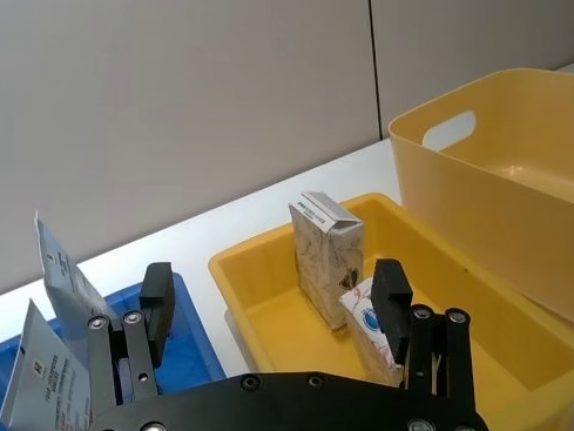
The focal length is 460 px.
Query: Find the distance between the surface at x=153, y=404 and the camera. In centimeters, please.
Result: about 11.3 centimeters
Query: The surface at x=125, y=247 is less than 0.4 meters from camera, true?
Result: nope
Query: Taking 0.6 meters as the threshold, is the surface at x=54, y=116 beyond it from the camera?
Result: nope
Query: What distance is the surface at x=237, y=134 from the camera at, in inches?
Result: about 23.7 inches
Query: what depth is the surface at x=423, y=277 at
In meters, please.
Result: about 0.415 meters
